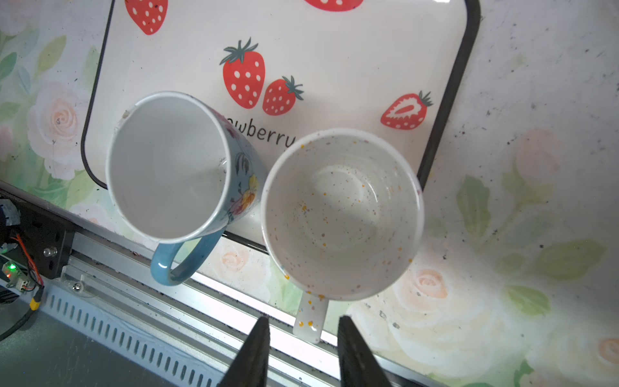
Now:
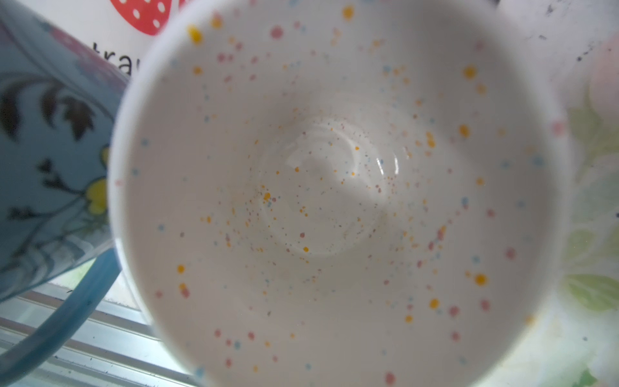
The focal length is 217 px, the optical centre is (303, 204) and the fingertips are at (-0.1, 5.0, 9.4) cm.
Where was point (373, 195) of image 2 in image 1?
[371, 216]
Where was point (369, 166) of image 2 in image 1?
[369, 198]
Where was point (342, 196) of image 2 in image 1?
[351, 214]
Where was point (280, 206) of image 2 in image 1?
[311, 215]
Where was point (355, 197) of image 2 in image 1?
[359, 216]
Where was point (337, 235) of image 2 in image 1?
[345, 238]
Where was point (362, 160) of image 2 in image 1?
[365, 193]
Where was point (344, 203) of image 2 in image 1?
[352, 219]
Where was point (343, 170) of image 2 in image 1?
[353, 198]
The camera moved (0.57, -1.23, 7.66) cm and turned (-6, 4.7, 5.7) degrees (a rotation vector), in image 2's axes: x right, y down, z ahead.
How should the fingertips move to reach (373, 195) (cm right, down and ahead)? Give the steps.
Match in image 1: (371, 216)
Lens distortion: small
With the camera's turn undone = (371, 216) rotated by (6, -4.7, -5.7) degrees = (352, 187)
Parallax in x = 352 - 373 = -21 px
Pixels from centre = 352 - 303 = 49 px
Depth = (focal length × move right - pixels from centre × move ahead) / parallax = (217 × 0.57 - 49 × 7.66) / (-21) = (123.69 - 375.34) / (-21) = -251.65 / (-21) = 12.0 cm
Right of the camera = (x - centre x) × depth / focal length = (373 - 303) × 12.0 / 217 = 3.9 cm
Down from the camera = (y - centre y) × depth / focal length = (195 - 204) × 12.0 / 217 = -0.5 cm
Offset = (right, down, depth) - fingertips = (3.9, -0.5, 12.0) - (-0.1, 5.0, 9.4) = (4.0, -5.5, 2.6) cm
Between the fingers? no
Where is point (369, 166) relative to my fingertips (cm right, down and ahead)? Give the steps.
Match in image 1: (369, 198)
Lens distortion: small
With the camera's turn undone = (369, 198) rotated by (6, -4.7, -5.7) degrees = (349, 170)
Parallax in x = 349 - 369 = -20 px
Pixels from centre = 349 - 303 = 46 px
Depth = (focal length × move right - pixels from centre × move ahead) / parallax = (217 × 0.57 - 46 × 7.66) / (-20) = (123.69 - 352.36) / (-20) = -228.67 / (-20) = 11.4 cm
Right of the camera ≈ 3.5 cm
Down from the camera ≈ -1.8 cm
Offset = (right, down, depth) - fingertips = (3.5, -1.8, 11.4) - (-0.1, 5.0, 9.4) = (3.6, -6.8, 2.0) cm
Between the fingers? no
